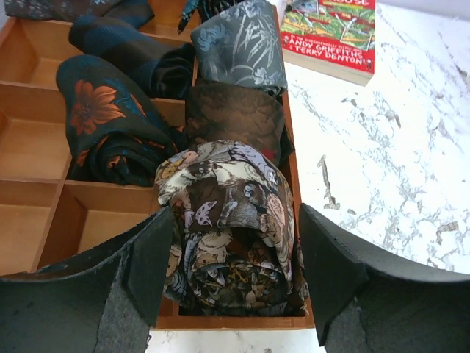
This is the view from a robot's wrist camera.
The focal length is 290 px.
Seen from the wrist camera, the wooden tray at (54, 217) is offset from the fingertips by 4.7 inches to the left.
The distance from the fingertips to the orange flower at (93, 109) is 4.2 inches.
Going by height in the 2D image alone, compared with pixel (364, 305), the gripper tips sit higher.
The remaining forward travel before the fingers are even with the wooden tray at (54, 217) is 0.7 inches.
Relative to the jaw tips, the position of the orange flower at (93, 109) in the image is higher.
